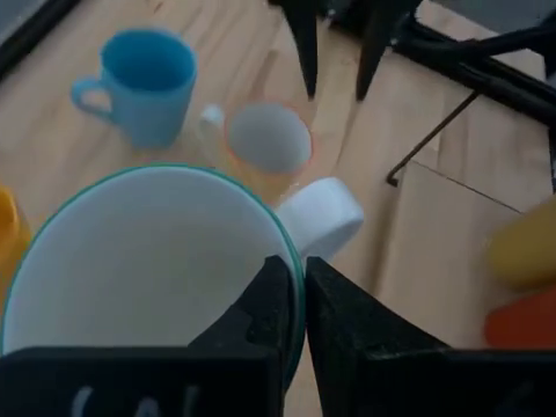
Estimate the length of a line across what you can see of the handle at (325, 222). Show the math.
Real size ≈ 2.5 cm
Opposite edges: (304, 188), (341, 248)
Size in the image = √((341 − 304)² + (248 − 188)²) = 70 px
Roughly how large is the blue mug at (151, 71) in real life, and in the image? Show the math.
Real size ≈ 10.8 cm
Opposite edges: (115, 124), (176, 36)
Size in the image = √((176 − 115)² + (124 − 36)²) = 107 px
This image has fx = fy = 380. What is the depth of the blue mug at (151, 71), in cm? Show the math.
Distance = focal length × real size ÷ size in the image = 380 × 10.8 ÷ 107 = 38.4 cm
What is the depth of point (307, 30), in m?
0.222
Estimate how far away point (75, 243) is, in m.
0.114
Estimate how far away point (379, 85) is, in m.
0.562
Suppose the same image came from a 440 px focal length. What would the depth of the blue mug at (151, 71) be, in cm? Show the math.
Distance = focal length × real size ÷ size in the image = 440 × 10.8 ÷ 107 = 44.4 cm
